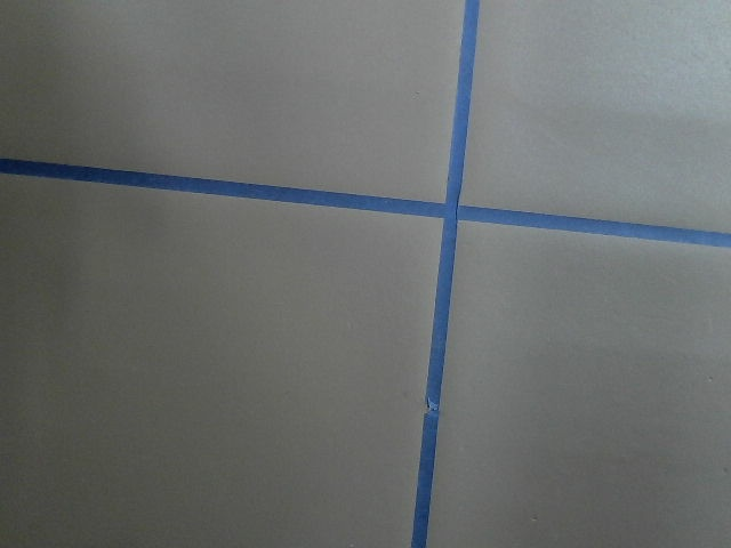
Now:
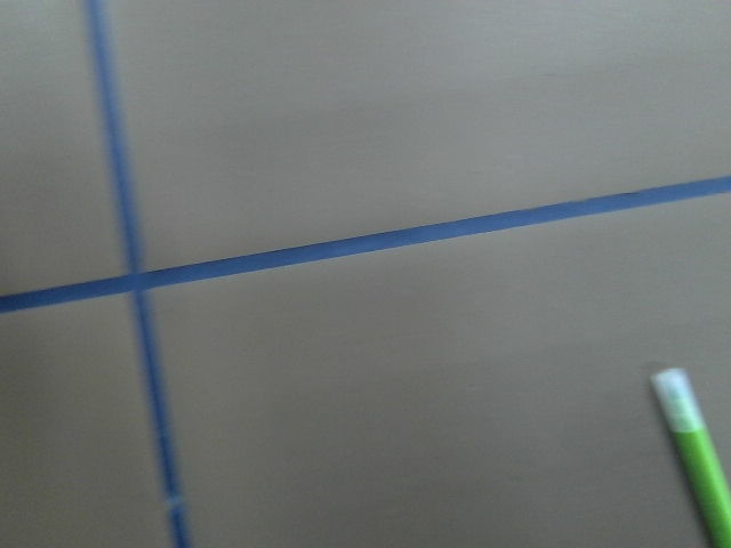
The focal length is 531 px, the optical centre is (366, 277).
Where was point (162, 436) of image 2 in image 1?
[435, 347]
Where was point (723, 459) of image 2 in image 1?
out of view
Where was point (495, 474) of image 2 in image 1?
[706, 455]
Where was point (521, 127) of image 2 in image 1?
out of view
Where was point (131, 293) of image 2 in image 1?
[441, 220]
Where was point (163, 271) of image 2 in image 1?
[475, 208]
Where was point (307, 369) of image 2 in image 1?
[572, 322]
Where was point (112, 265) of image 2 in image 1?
[434, 192]
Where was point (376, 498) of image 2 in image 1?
[601, 450]
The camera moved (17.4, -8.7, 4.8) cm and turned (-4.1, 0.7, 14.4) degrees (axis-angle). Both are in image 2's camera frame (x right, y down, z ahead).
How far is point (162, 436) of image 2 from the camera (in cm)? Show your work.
Same point in image 1: (435, 347)
Lens distortion: small
Without the rotation = (435, 347) rotated by (4.1, -0.7, -14.4) degrees = (438, 291)
Shift in x = 438 - 162 = 276 px
Pixels from centre = 438 - 366 = 72 px
Depth = (focal length × move right - pixels from centre × move ahead) / shift = (531 × 17.4 - 72 × 4.8) / 276 = (9239.4 - 345.6) / 276 = 8893.8 / 276 = 32.2 cm
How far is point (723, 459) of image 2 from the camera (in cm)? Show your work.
Same point in image 1: out of view, so can't triangulate
Depth ≈ 33.5 cm
